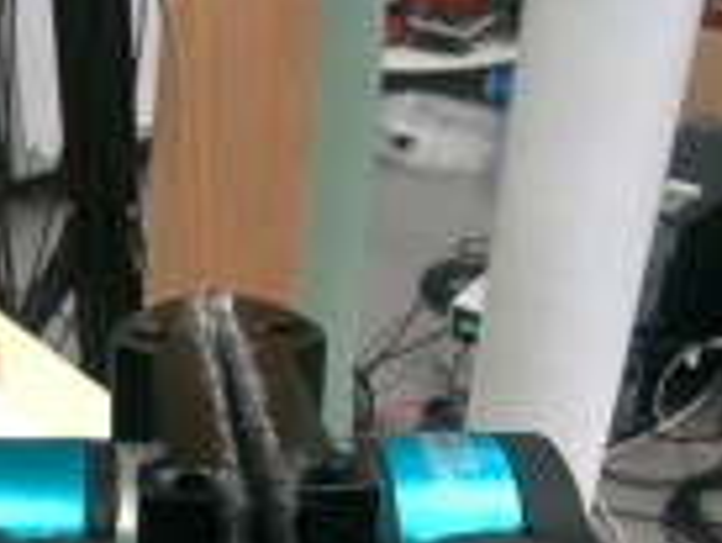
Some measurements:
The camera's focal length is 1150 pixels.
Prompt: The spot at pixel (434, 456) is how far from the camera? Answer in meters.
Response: about 0.09 meters

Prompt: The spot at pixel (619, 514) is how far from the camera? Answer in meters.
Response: about 1.66 meters

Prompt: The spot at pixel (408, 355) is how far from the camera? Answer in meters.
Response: about 1.99 meters

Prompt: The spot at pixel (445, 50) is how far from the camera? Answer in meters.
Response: about 2.96 meters

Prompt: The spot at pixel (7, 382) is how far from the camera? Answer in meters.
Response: about 0.75 meters

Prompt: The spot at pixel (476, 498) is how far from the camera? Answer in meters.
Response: about 0.09 meters

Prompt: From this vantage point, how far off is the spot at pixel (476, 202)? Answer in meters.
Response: about 2.54 meters

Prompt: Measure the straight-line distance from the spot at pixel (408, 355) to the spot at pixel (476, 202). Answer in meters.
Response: about 0.63 meters

